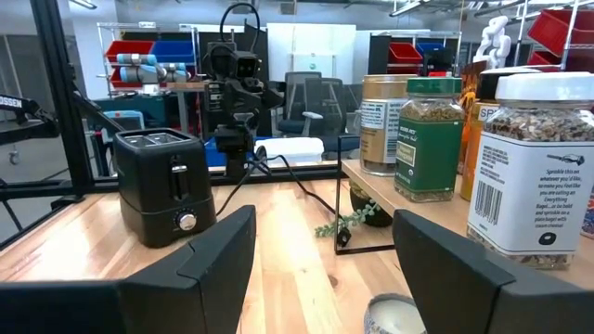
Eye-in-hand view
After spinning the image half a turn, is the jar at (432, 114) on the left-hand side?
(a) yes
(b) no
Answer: a
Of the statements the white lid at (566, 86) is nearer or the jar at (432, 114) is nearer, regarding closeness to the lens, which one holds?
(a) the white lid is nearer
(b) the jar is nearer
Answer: a
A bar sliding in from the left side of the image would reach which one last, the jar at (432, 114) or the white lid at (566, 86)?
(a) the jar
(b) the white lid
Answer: b
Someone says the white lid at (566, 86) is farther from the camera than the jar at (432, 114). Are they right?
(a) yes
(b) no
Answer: b
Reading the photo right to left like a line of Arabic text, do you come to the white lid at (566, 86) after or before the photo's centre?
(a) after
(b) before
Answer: b
